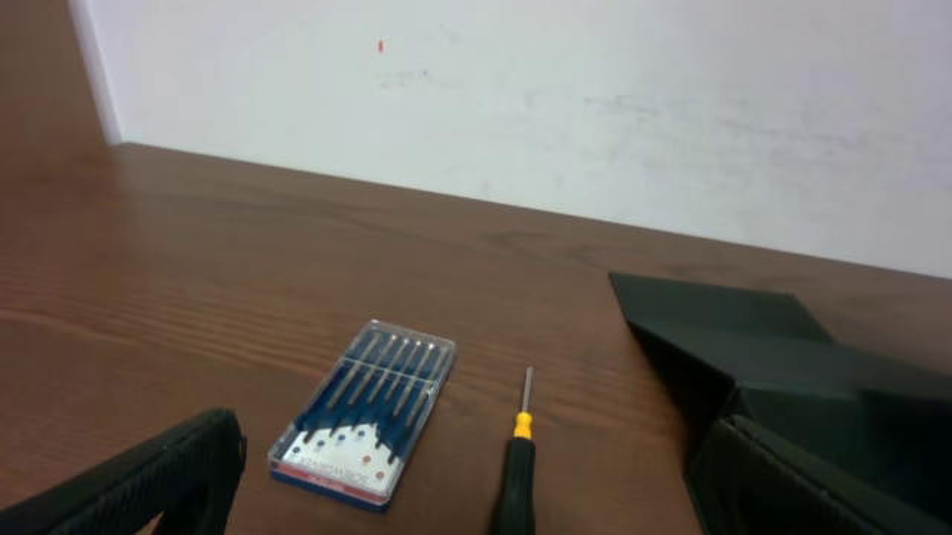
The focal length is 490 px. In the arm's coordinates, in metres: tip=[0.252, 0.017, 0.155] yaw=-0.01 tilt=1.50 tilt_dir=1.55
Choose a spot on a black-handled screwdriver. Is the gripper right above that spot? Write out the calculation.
Black-handled screwdriver: pixel (516, 510)
Where the gripper would land: below the picture
Gap right in the picture ≈ 0.040 m
Gap up in the picture ≈ 0.087 m
Picture right, in the arm's axes = (cos(yaw), sin(yaw)) = (cos(-0.01), sin(-0.01)) = (1.000, -0.010)
Picture up, in the arm's axes = (-sin(yaw), cos(yaw)) = (0.010, 1.000)
Move = gap right × picture right + gap up × picture up = 0.040 × (1.000, -0.010) + 0.087 × (0.010, 1.000) = (0.041, 0.087) m
New position = tip + move = (0.252, 0.017) + (0.041, 0.087) = (0.293, 0.104) m
Length of the move = √(0.041² + 0.087²) = 0.096 m
Lined up (within 0.02 m)? 0.096 ≥ 0.02, so no
